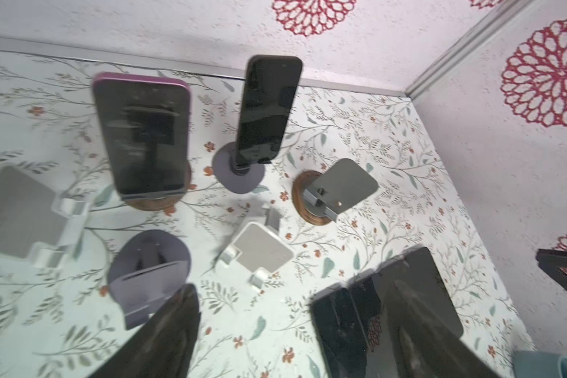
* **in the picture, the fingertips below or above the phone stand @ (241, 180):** below
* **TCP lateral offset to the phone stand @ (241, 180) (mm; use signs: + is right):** -82
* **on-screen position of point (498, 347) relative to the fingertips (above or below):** below
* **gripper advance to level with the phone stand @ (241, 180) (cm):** 28
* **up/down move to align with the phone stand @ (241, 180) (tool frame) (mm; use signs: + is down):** 124
